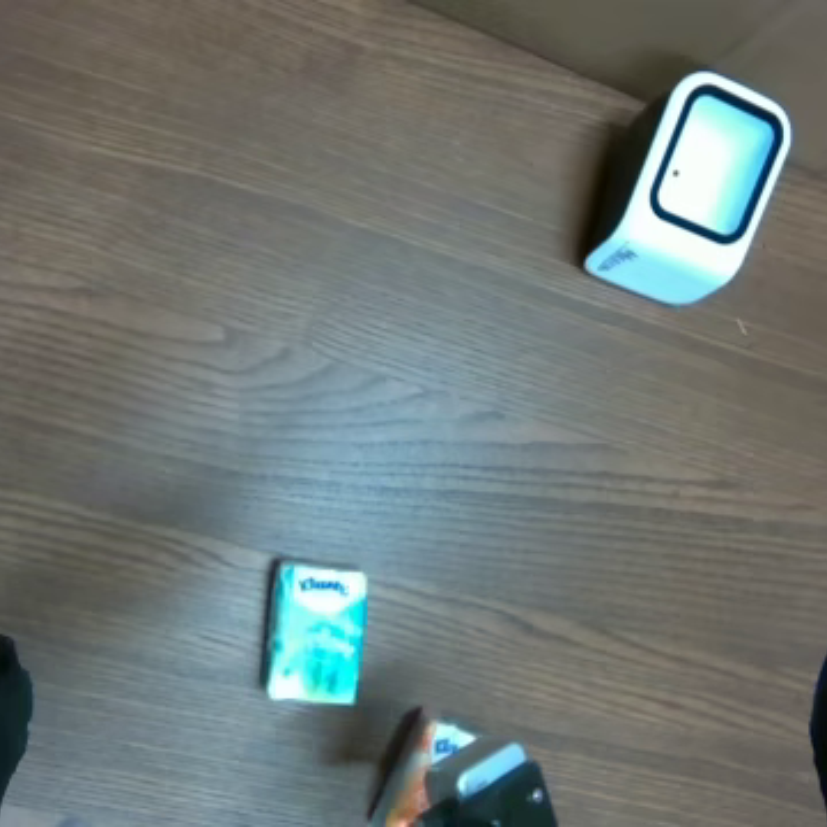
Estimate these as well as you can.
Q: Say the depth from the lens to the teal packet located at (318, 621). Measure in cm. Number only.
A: 41.8
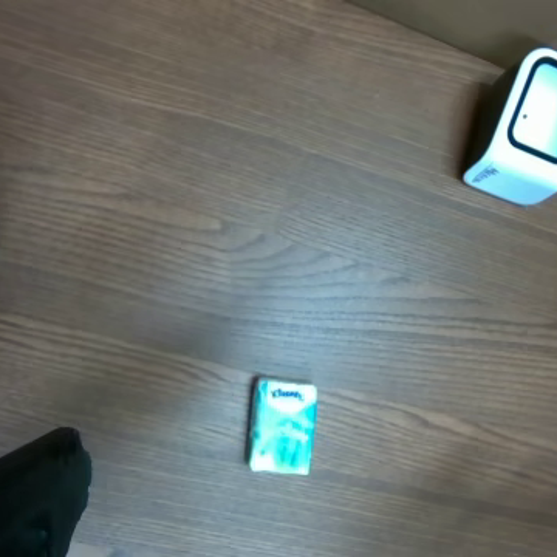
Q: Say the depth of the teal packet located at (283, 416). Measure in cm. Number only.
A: 41.8
